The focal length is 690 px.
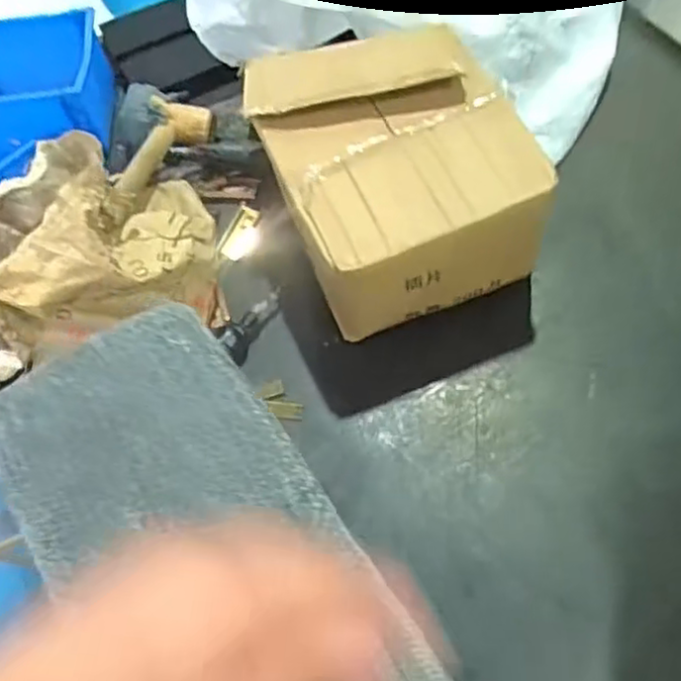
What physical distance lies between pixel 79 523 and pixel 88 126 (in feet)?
2.72

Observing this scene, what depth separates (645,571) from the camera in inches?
29.87

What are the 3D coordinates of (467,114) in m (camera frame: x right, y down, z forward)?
(0.147, -0.261, 0.800)

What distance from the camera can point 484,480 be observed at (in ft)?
2.71

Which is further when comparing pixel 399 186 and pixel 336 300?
pixel 336 300

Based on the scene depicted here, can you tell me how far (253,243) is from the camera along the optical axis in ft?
3.40

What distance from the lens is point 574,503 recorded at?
2.633ft

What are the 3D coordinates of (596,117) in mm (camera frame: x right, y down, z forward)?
(386, -337, 1048)

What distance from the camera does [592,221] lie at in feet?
3.17

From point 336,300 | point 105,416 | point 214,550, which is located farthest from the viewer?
point 336,300

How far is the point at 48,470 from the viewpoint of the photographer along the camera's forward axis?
0.35 metres

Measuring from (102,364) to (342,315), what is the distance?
53.4cm

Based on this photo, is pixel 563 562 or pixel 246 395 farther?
pixel 563 562

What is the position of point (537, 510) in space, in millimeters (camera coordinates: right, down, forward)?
(229, 197, 806)

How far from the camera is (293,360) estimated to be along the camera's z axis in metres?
0.93

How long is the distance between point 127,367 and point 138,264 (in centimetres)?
45.7

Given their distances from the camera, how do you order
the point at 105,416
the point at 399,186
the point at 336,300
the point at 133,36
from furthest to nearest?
1. the point at 133,36
2. the point at 336,300
3. the point at 399,186
4. the point at 105,416

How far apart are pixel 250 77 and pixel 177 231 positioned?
8.59 inches

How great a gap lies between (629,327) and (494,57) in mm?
416

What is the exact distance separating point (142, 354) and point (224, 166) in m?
0.73

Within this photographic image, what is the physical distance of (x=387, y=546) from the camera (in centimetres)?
80.4

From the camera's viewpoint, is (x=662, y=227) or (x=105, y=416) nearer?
(x=105, y=416)

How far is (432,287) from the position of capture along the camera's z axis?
0.82 meters
